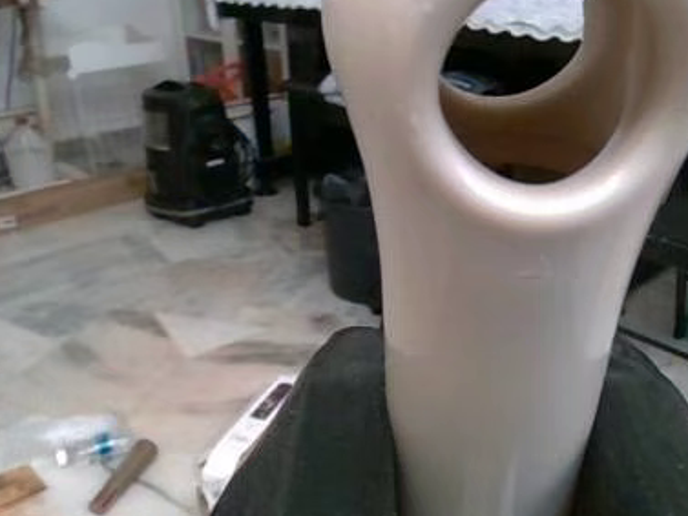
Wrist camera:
How far away from the viewer does the surface at x=17, y=469 sit in inches?

52.4 inches.

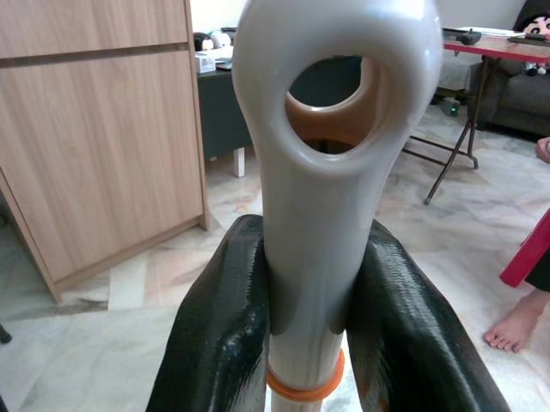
How far away from the viewer does the surface at x=46, y=212 sit in inches?

36.6 inches.

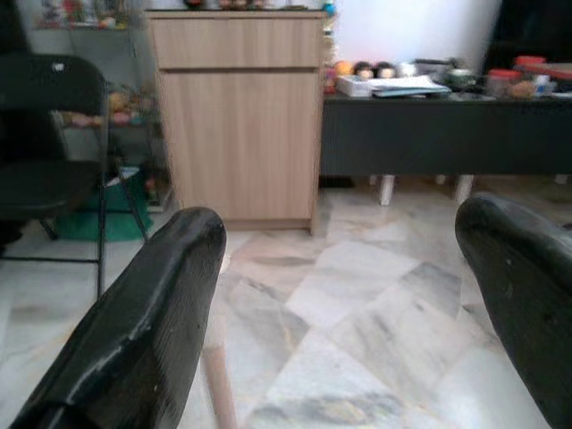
How far away from the viewer does the surface at x=196, y=336 sit in inches?

3.1 inches.

